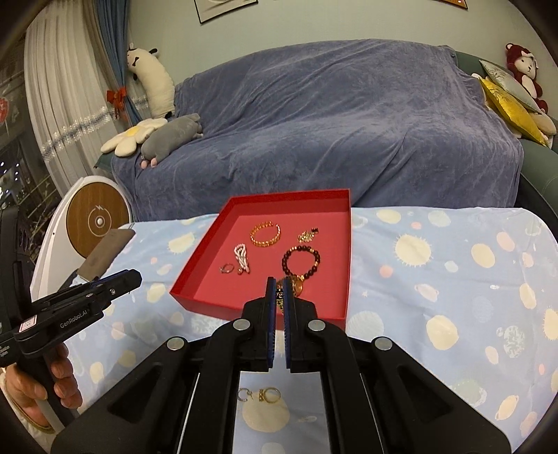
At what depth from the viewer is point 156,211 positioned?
1.087 meters

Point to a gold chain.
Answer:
(279,297)

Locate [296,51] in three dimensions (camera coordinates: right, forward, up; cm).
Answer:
(11.2, 101.5, 109.7)

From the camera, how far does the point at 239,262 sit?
0.353 metres

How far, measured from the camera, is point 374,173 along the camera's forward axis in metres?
0.713

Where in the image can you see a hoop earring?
[243, 395]

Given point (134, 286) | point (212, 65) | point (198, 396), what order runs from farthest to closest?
point (212, 65)
point (134, 286)
point (198, 396)

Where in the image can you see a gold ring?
[270,394]

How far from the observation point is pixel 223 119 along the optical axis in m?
1.207

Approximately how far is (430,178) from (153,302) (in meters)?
0.913

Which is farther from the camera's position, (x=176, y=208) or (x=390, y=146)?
(x=176, y=208)

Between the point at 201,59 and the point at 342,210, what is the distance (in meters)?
1.683

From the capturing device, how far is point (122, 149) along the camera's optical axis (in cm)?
100.0

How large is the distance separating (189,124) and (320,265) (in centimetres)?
126.3

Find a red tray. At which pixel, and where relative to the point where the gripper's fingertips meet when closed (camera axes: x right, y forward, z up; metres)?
(195, 260), offset (-0.138, 0.199, -0.019)

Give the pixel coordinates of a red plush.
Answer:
(523, 70)

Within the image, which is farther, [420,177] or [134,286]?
[420,177]

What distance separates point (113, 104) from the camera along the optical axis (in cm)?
111.9

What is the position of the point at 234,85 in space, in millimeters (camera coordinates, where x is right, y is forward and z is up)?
(-292, 1177, 929)

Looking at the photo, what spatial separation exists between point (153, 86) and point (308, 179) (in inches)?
64.29

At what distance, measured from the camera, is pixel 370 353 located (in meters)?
0.064

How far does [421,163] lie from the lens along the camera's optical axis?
644 mm
